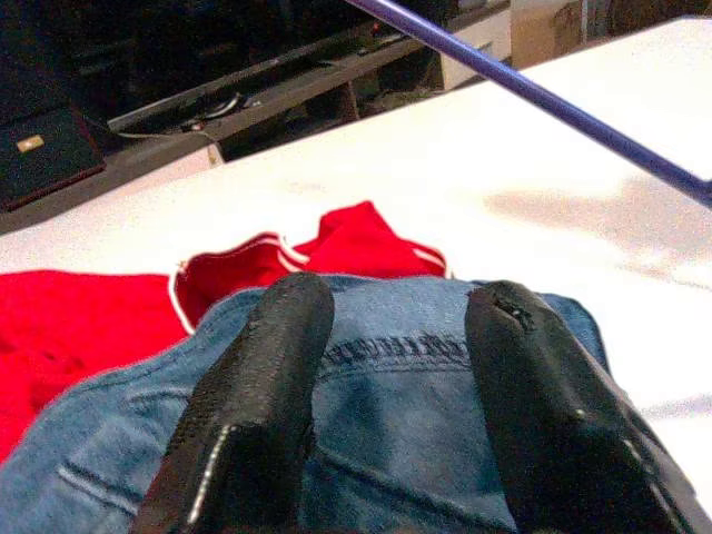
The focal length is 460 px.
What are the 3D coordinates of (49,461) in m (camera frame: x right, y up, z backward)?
(-0.094, -0.059, -0.135)

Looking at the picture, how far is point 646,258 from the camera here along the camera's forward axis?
0.249 metres

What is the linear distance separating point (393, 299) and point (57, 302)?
0.306 meters

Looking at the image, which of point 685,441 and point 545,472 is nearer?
point 545,472

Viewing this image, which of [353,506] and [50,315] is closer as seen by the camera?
[353,506]

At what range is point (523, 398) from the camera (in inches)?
2.75

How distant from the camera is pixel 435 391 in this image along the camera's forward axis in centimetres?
11.6

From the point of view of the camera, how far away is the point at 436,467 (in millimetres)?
104

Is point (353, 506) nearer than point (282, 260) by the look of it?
Yes

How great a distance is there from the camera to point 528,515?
0.069 m

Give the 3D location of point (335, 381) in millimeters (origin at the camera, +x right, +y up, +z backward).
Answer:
(-7, -31, -120)

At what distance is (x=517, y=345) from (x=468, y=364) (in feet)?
0.156

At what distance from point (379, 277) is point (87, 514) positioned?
0.125 metres

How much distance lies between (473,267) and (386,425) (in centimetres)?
18.7

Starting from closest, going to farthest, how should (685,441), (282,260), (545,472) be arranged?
(545,472)
(685,441)
(282,260)

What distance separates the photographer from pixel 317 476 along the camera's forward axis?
0.106 meters

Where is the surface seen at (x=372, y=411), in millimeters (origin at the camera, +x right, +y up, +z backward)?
(3, -38, -115)

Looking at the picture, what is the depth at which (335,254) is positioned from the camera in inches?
8.00

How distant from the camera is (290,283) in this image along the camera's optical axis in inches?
3.75

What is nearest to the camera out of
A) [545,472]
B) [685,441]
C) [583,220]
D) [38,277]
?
[545,472]

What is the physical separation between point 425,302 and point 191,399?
0.294 ft

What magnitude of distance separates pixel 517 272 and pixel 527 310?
7.94 inches

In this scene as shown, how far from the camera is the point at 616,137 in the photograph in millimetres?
158
